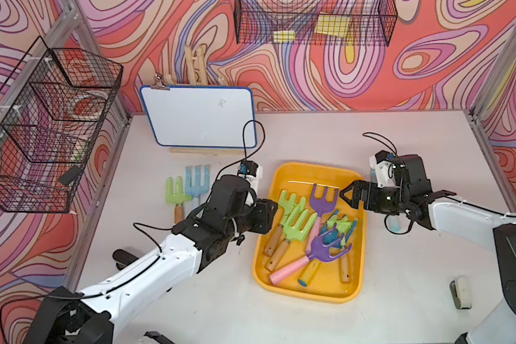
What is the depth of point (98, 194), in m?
1.088
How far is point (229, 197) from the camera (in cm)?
63.6
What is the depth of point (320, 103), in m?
1.241
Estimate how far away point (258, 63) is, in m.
1.132
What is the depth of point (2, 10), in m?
0.737
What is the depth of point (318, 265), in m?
0.885
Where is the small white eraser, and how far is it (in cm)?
(461, 290), 82.7 cm
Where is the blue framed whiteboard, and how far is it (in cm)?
(225, 110), 98.8 cm
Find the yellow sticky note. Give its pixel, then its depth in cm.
(332, 25), 91.2 cm
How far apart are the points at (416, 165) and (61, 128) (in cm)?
85.6
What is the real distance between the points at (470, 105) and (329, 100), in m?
0.482
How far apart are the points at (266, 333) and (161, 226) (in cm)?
37.4
